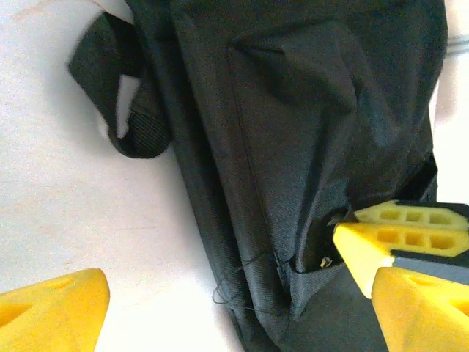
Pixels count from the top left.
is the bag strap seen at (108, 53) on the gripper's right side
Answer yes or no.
No
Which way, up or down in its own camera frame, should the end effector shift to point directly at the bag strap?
Up
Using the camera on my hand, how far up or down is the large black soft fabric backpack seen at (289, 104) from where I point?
3.8 centimetres up
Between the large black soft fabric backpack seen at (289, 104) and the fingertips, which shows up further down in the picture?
The fingertips
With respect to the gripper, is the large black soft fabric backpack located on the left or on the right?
Right
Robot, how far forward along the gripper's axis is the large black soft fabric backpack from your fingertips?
9.5 centimetres
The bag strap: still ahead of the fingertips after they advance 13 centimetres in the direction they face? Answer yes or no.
No
